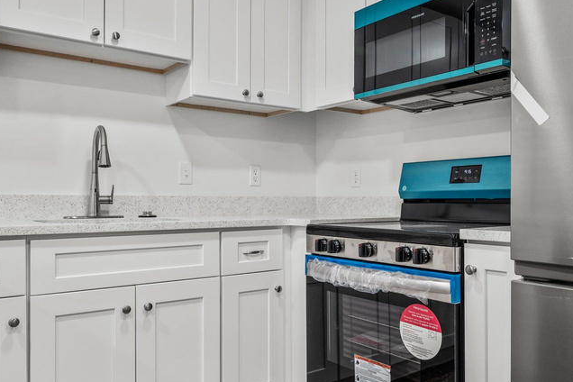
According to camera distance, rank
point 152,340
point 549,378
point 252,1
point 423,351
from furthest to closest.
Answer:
point 252,1, point 152,340, point 423,351, point 549,378

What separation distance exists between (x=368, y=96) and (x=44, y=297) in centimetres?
151

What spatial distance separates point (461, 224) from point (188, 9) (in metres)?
1.56

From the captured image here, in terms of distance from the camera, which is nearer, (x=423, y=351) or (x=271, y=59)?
(x=423, y=351)

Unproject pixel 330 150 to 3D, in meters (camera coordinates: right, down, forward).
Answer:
(0.26, -0.24, 3.17)

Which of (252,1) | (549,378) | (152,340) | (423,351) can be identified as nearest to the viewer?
(549,378)

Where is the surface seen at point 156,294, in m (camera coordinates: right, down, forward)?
(-0.51, 0.41, 2.10)

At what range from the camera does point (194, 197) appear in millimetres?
2803

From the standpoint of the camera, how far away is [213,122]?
290 cm

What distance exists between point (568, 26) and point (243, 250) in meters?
1.56

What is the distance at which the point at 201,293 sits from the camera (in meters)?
2.21

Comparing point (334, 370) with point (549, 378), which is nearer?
point (549, 378)

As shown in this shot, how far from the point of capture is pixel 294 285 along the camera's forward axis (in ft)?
7.94

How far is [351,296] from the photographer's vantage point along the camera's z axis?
2.02 meters

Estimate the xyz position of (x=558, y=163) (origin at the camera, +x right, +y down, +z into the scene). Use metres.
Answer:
(0.62, -0.06, 1.17)

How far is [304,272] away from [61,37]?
4.55 ft

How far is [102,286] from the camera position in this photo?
6.52 feet

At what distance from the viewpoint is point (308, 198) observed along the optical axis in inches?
127

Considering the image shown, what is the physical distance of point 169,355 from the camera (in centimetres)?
212

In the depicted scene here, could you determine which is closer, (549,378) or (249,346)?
(549,378)

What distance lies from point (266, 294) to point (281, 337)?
0.22m

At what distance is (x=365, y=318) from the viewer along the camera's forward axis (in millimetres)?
1942

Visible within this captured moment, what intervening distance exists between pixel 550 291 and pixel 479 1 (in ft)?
3.62
